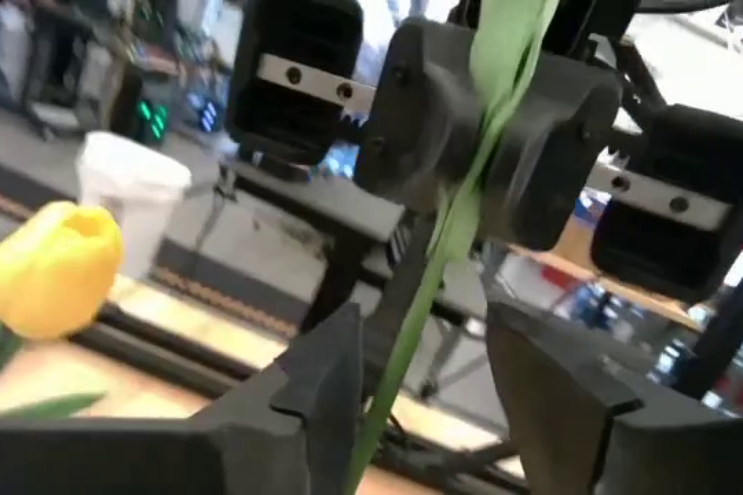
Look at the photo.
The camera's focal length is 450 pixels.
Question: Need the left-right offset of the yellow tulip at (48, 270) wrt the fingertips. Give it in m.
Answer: 0.101 m left.

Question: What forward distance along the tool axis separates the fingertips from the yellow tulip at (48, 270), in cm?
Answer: 1.5 cm.

